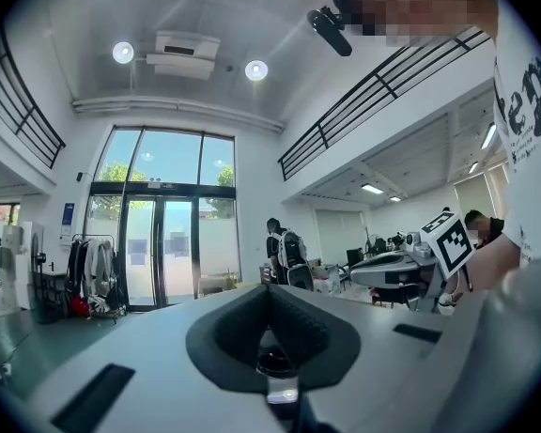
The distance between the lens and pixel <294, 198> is 460 cm.
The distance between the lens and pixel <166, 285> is 281 cm.
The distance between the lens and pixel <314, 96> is 352 cm.
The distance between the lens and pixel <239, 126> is 460 cm.
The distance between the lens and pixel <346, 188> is 459 cm.
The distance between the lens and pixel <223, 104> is 403 cm.
